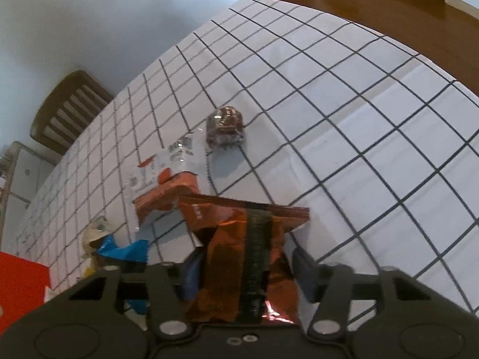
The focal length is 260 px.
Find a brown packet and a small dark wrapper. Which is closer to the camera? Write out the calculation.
Brown packet: pixel (247, 284), depth ≈ 11.5 cm
Small dark wrapper: pixel (224, 125), depth ≈ 21.4 cm
Depths: 11.5 < 21.4
Closer: brown packet
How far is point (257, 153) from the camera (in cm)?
21.4
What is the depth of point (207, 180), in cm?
22.3
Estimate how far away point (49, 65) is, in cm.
67.5
